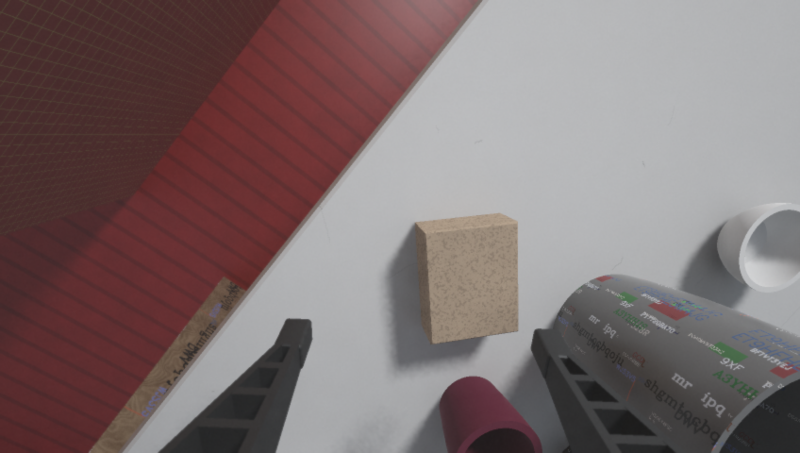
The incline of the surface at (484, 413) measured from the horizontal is 85°.
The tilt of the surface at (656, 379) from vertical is 1°.
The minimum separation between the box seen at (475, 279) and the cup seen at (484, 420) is 3.4 cm.
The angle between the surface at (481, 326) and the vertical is 90°.
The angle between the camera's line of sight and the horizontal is 74°.
